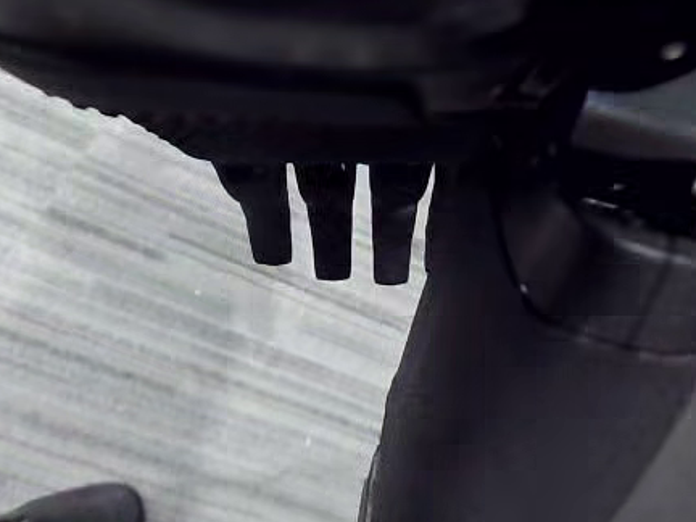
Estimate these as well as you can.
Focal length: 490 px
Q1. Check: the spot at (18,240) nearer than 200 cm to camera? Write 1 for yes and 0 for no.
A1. 1

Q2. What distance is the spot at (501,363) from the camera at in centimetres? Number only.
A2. 6.7

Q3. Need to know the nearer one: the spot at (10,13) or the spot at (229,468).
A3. spot at (10,13)

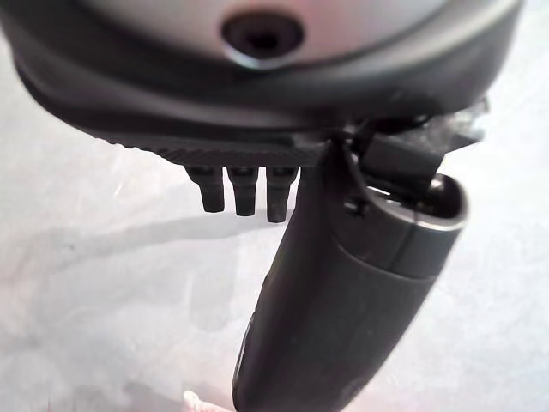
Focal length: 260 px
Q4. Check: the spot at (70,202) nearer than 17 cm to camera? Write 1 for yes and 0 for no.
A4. 0

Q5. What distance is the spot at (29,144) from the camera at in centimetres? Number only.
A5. 42.0

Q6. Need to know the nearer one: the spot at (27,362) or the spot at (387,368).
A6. spot at (387,368)

